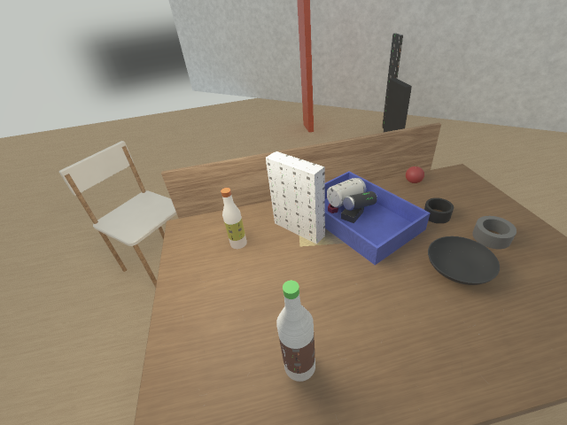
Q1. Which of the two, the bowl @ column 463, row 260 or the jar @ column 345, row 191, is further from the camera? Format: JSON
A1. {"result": "jar"}

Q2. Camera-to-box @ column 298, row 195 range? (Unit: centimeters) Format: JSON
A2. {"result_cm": 99.3}

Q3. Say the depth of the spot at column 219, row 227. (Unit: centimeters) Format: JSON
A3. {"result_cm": 119.0}

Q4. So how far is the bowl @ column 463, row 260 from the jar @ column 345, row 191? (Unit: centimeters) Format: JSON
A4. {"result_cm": 44.3}

